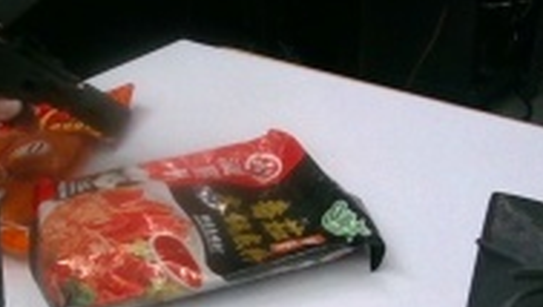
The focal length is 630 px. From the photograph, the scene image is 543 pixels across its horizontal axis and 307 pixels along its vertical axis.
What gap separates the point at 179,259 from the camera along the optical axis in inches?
14.01

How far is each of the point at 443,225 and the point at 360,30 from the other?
131.0 cm

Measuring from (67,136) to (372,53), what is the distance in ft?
4.218

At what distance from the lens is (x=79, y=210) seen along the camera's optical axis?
0.394 meters

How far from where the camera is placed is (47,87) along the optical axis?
401 mm

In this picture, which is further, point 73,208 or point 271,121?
point 271,121

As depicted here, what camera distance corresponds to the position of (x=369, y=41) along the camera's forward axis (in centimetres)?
170.4

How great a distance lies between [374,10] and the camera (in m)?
1.658

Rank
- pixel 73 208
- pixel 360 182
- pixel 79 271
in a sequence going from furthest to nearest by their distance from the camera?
pixel 360 182 > pixel 73 208 > pixel 79 271

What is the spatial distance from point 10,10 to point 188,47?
1.237 ft

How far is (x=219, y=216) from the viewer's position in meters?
0.407

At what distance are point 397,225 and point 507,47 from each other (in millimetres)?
1622

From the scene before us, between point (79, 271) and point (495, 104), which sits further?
point (495, 104)

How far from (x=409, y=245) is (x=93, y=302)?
0.199 meters

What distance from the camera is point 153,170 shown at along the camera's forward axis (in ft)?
1.459

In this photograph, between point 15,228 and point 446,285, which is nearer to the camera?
point 446,285

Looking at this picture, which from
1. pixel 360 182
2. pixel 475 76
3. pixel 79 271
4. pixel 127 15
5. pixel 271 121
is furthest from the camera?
pixel 475 76

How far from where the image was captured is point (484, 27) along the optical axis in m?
1.795

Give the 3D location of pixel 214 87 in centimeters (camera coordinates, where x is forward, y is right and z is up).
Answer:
(64.7, -6.1, 6.7)

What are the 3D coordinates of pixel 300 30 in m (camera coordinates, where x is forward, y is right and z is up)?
(1.787, 0.070, 0.338)

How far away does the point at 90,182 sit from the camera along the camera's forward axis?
425mm

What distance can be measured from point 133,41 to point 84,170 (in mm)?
1061

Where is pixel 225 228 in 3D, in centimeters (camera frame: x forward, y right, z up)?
(39.8, -3.0, -4.8)
